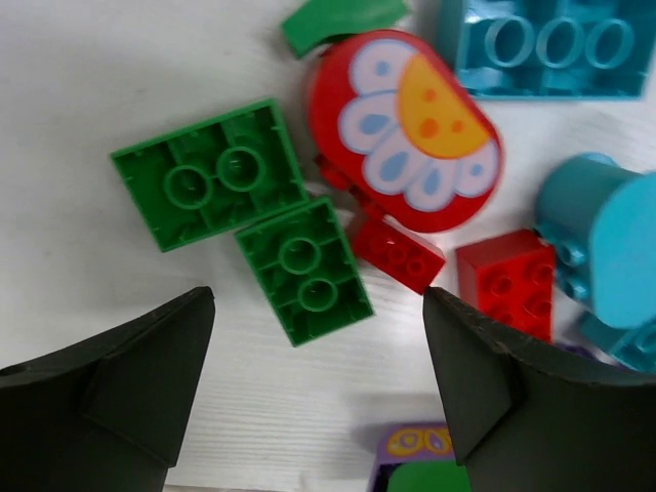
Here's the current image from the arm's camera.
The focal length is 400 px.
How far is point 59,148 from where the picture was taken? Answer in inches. ~4.9 inches
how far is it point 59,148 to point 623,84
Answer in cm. ~17.9 centimetres
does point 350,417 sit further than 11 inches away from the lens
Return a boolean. False
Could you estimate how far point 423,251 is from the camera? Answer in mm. ~144 millimetres
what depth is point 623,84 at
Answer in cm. ~12.6 centimetres
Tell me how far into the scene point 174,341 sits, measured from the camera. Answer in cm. ~11.7 centimetres
